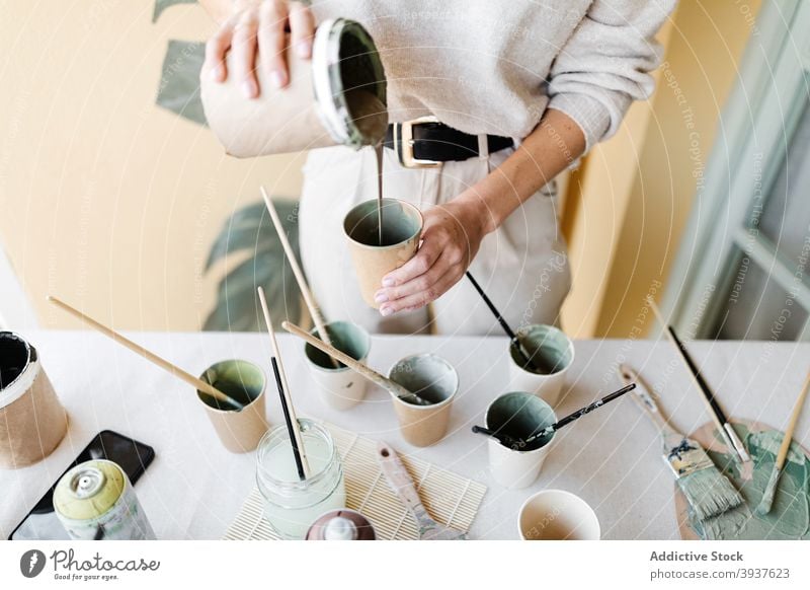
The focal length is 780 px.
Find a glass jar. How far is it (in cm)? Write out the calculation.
Position in the image: (288, 485)
Edges: (294, 538), (304, 418)
Span in pixels = √((304 − 294)² + (538 − 418)²) = 120 px
True span ≈ 10.4 cm
Depth = focal length × true span ÷ span in pixels = 780 × 10.4 ÷ 120 = 67.6 cm
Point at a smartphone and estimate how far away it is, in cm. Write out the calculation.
Position in the image: (93, 450)
Edges: (9, 539), (136, 440)
Span in pixels = √((136 − 9)² + (539 − 440)²) = 161 px
True span ≈ 15.4 cm
Depth = focal length × true span ÷ span in pixels = 780 × 15.4 ÷ 161 = 74.6 cm
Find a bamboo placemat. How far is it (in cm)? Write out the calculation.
Position in the image: (379, 495)
Edges: (243, 505), (486, 489)
Span in pixels = √((486 − 243)² + (505 − 489)²) = 244 px
True span ≈ 22.8 cm
Depth = focal length × true span ÷ span in pixels = 780 × 22.8 ÷ 244 = 72.9 cm
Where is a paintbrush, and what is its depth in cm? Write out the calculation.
Position in the image: (149, 356)
Edges: (48, 297), (240, 409)
Span in pixels = √((240 − 48)² + (409 − 297)²) = 222 px
True span ≈ 19.8 cm
Depth = focal length × true span ÷ span in pixels = 780 × 19.8 ÷ 222 = 69.6 cm
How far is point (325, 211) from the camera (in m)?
1.00
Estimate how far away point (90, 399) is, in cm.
81.2
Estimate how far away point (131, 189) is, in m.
0.98
